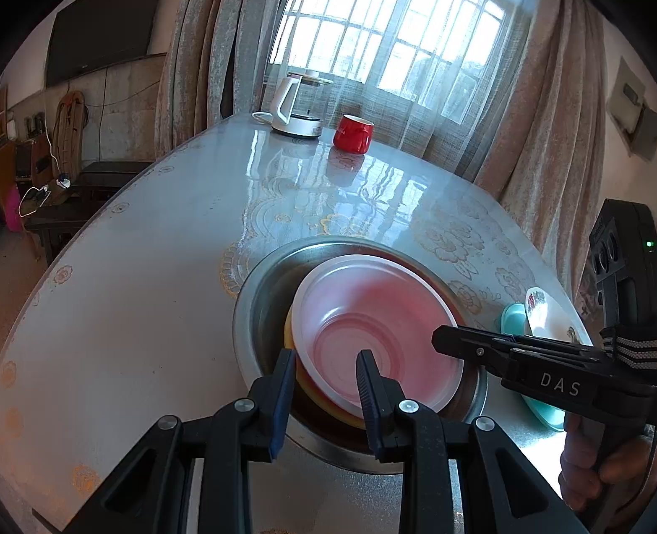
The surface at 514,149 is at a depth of 82.4 cm.
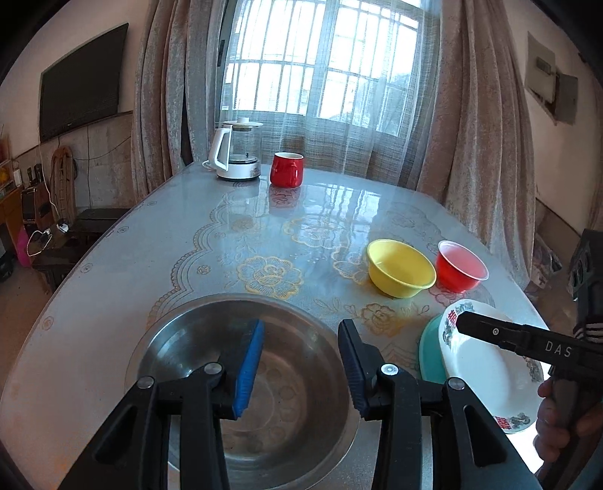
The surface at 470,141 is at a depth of 70.3 cm.
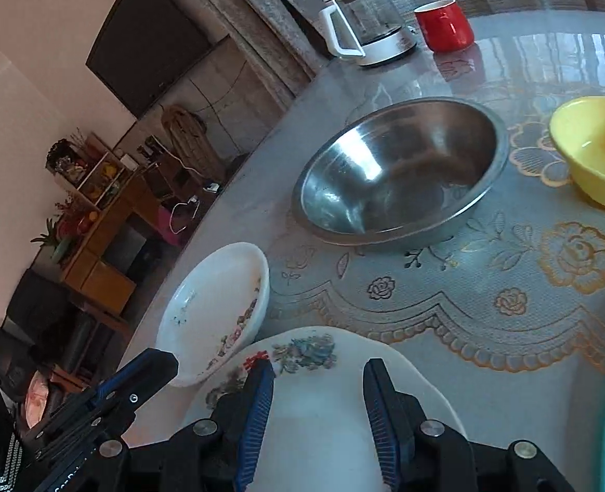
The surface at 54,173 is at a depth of 220.2 cm.
